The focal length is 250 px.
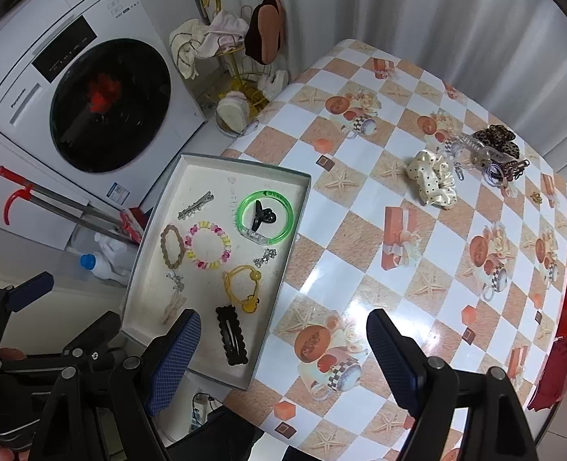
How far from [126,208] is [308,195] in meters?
0.88

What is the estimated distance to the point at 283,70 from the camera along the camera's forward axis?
0.90 metres

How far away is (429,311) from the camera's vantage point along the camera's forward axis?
28.7cm

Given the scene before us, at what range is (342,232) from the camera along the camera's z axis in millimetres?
333

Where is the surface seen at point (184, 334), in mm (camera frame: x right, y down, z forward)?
(-44, 46, 96)

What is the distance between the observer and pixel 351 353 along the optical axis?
283mm

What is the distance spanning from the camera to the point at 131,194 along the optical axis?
91.2cm

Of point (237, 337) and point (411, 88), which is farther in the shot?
point (411, 88)

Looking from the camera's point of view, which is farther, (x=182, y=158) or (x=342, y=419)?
(x=182, y=158)

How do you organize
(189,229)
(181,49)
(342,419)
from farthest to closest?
(181,49), (189,229), (342,419)

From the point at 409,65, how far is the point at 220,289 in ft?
2.11

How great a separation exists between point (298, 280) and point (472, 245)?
0.29 meters

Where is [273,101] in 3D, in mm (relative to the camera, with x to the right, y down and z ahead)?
(-19, -246, 421)

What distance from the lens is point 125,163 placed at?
2.635ft

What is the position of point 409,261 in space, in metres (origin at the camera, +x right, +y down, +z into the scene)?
(0.178, 0.041, 0.312)

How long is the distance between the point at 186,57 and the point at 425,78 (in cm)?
77.9

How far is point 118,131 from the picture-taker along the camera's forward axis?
0.69m

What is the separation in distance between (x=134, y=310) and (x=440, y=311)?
458 millimetres

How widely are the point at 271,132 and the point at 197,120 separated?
2.819 ft

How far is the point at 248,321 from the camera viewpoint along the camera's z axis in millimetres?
303

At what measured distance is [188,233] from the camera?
339 mm

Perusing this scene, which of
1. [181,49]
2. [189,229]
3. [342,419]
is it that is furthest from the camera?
[181,49]

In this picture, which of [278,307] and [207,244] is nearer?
[278,307]
